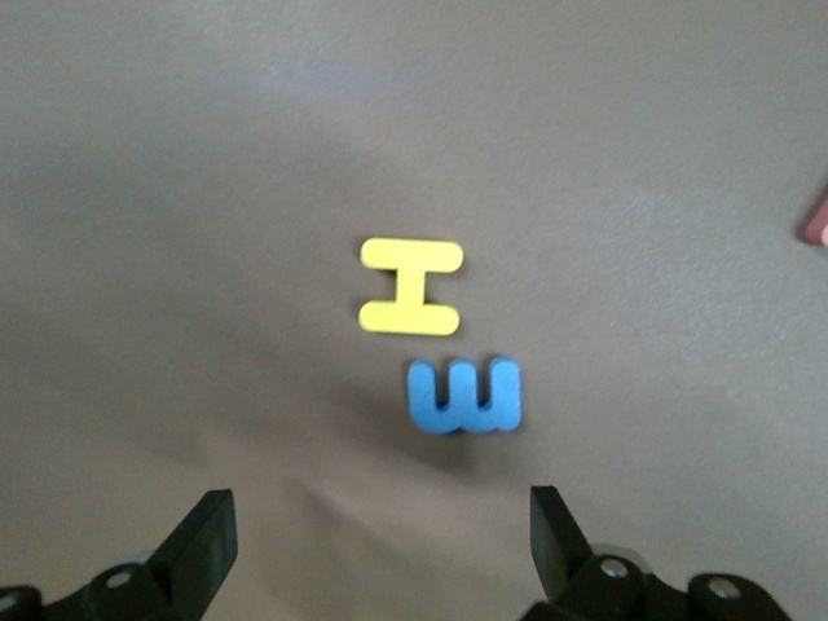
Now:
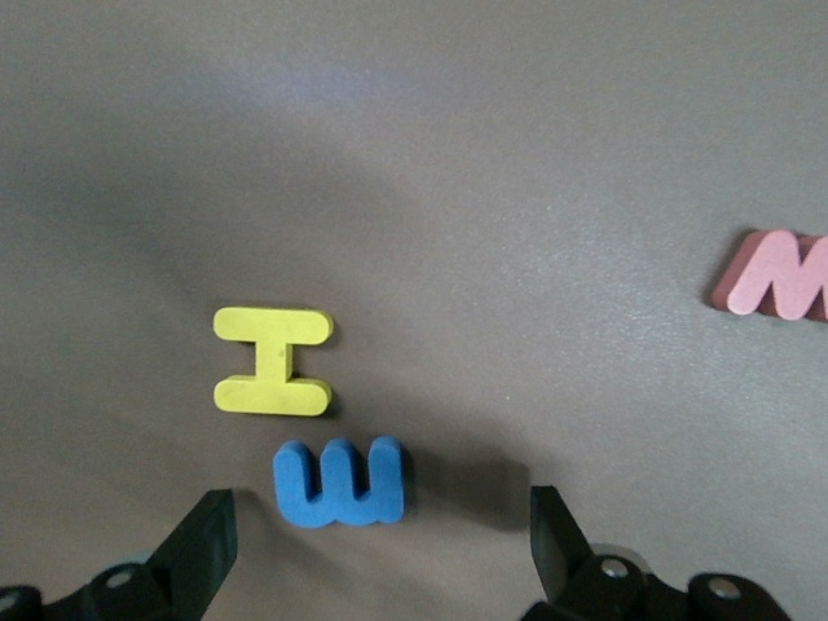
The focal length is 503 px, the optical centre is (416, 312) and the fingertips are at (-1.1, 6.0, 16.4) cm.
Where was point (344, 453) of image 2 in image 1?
[469, 370]
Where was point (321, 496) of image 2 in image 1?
[448, 406]
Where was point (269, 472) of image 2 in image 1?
[405, 383]
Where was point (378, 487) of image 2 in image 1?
[498, 399]
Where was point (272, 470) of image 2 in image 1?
[407, 381]
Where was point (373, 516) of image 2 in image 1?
[493, 425]
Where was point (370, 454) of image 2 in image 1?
[492, 371]
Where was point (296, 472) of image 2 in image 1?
[428, 385]
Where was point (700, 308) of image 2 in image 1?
[793, 243]
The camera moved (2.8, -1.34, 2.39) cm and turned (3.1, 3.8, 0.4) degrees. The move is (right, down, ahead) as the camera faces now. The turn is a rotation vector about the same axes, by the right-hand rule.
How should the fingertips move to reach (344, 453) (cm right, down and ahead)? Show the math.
Same point in image 1: (469, 370)
Lens distortion: small
Corrected for the turn = (469, 370) rotated by (-3.1, -3.8, -0.4) degrees = (436, 397)
Shift in x = 436 - 344 = 92 px
Pixels from centre = 436 - 416 = 20 px
Depth = (focal length * move right - pixels from centre * move ahead) / shift = (503 * 2.8 - 20 * 2.39) / 92 = (1408.4 - 47.8) / 92 = 1360.6 / 92 = 14.8 cm
Right of the camera = (x - centre x) * depth / focal length = (344 - 416) * 14.8 / 503 = -2.1 cm
Down from the camera = (y - centre y) * depth / focal length = (453 - 312) * 14.8 / 503 = 4.1 cm
Offset = (right, down, depth) - fingertips = (-2.1, 4.1, 14.8) - (-1.1, 6.0, 16.4) = (-1.0, -1.9, -1.6) cm
Would the fingertips close on that exact spot? no
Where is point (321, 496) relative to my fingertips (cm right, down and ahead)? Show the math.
Same point in image 1: (448, 406)
Lens distortion: small
Corrected for the turn = (448, 406) rotated by (-3.1, -3.8, -0.4) degrees = (416, 434)
Shift in x = 416 - 321 = 95 px
Pixels from centre = 416 - 416 = 0 px
Depth = (focal length * move right - pixels from centre * move ahead) / shift = (503 * 2.8 - 0 * 2.39) / 95 = (1408.4 - 0) / 95 = 1408.4 / 95 = 14.8 cm
Right of the camera = (x - centre x) * depth / focal length = (321 - 416) * 14.8 / 503 = -2.8 cm
Down from the camera = (y - centre y) * depth / focal length = (496 - 312) * 14.8 / 503 = 5.4 cm
Offset = (right, down, depth) - fingertips = (-2.8, 5.4, 14.8) - (-1.1, 6.0, 16.4) = (-1.7, -0.6, -1.6) cm
Would the fingertips close on that exact spot? yes
